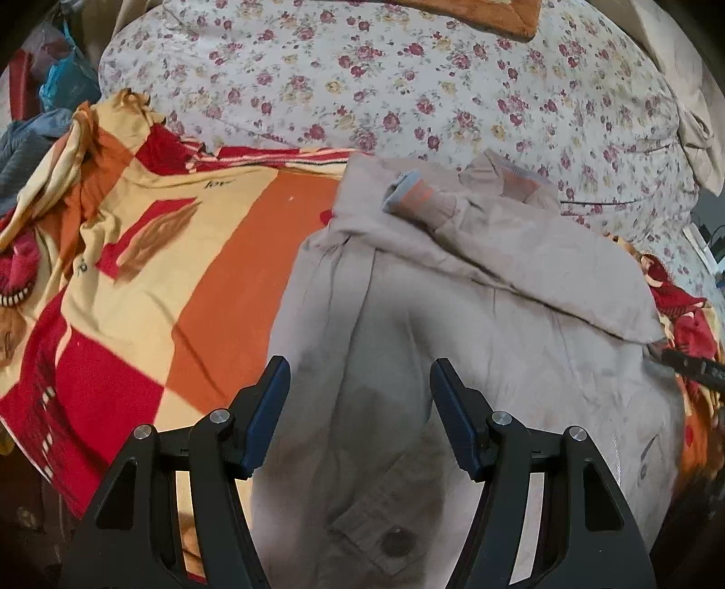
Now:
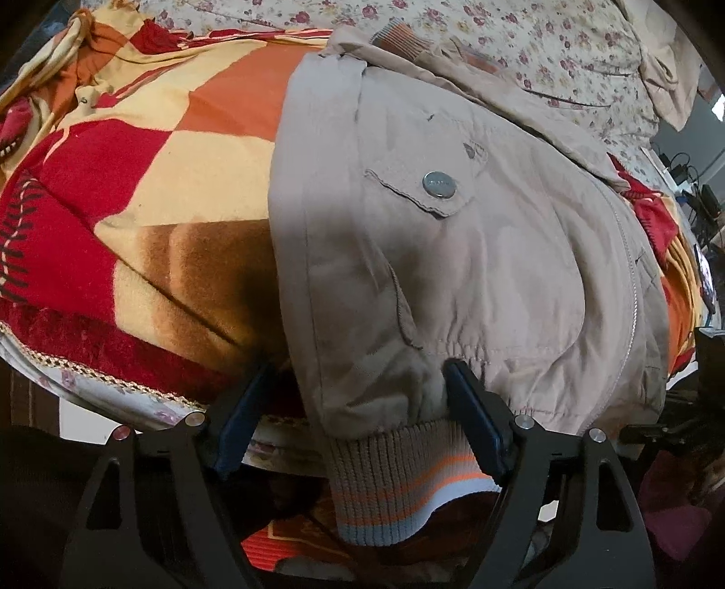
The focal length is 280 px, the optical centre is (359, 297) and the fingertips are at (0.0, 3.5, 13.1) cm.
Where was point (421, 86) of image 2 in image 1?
[438, 287]
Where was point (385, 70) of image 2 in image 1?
[397, 259]
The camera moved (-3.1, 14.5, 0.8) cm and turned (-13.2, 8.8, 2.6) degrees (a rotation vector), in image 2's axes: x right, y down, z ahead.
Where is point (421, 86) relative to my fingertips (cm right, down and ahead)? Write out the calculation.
In image 1: (438, 287)
Lens distortion: too large to triangulate
Estimated depth ≈ 19.9 cm
Right of the camera ≈ 5.7 cm
Down from the camera ≈ -19.5 cm
Offset = (right, down, depth) - fingertips = (5.7, -19.5, 19.9) - (0.0, 3.5, 13.1) = (5.7, -23.0, 6.8) cm
Between the fingers? no
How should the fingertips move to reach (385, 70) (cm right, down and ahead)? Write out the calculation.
In image 1: (397, 259)
Lens distortion: too large to triangulate
Estimated depth ≈ 20.4 cm
Right of the camera ≈ 2.5 cm
Down from the camera ≈ -22.1 cm
Offset = (right, down, depth) - fingertips = (2.5, -22.1, 20.4) - (0.0, 3.5, 13.1) = (2.5, -25.6, 7.3) cm
Between the fingers? no
